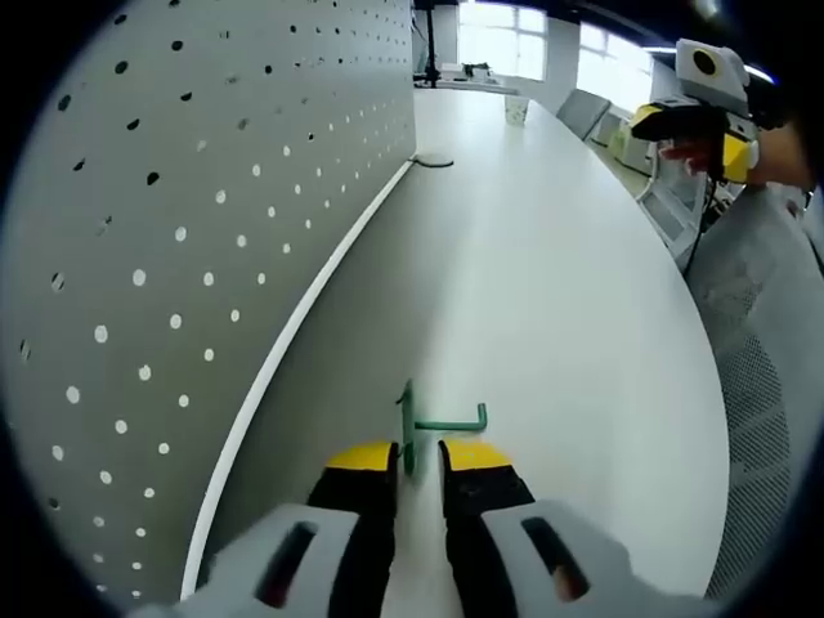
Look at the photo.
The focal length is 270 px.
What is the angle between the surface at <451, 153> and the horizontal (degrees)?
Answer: 0°
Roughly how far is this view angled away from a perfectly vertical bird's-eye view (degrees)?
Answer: 39°
